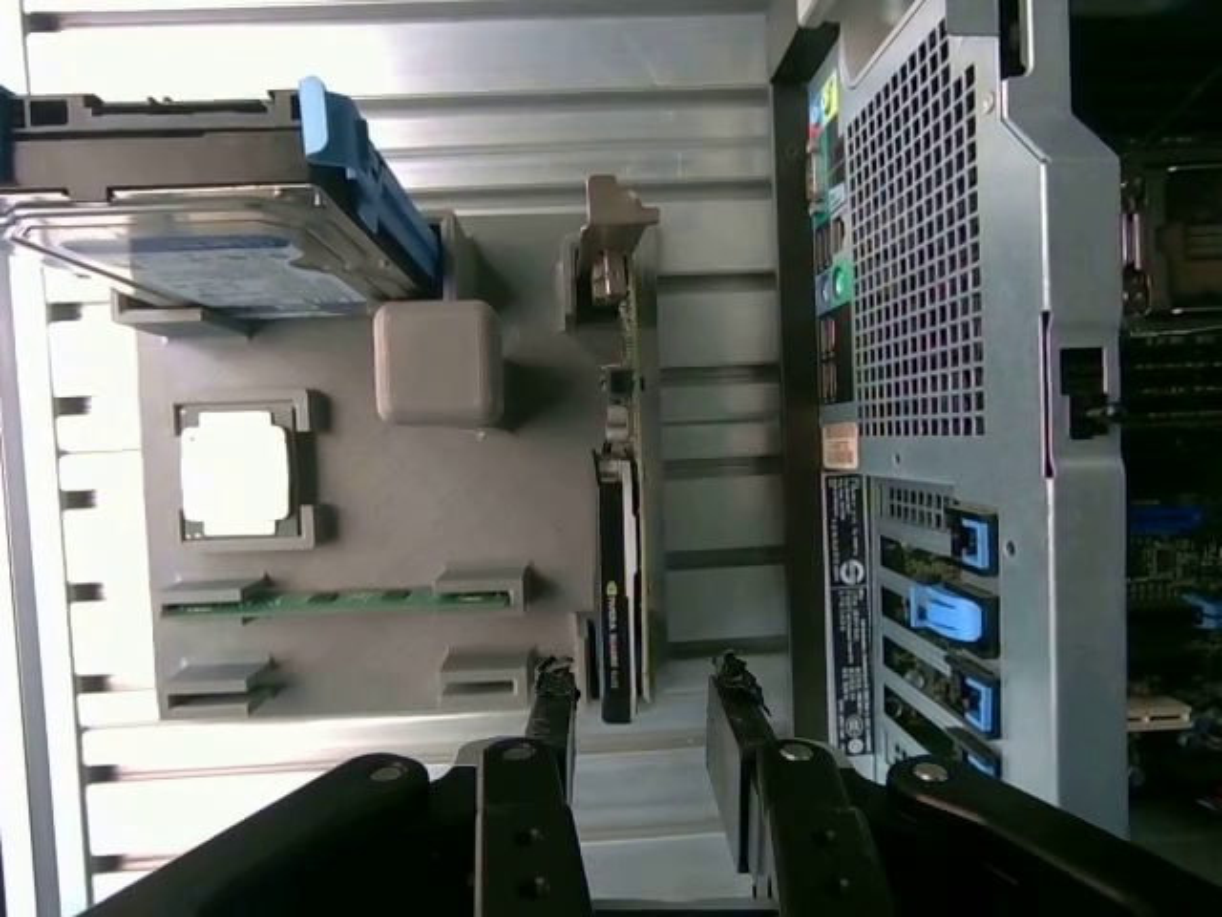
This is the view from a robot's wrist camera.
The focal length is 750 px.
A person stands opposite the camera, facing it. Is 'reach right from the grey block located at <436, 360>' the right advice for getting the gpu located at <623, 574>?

no

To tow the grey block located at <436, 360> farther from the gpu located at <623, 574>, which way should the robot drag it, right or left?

left

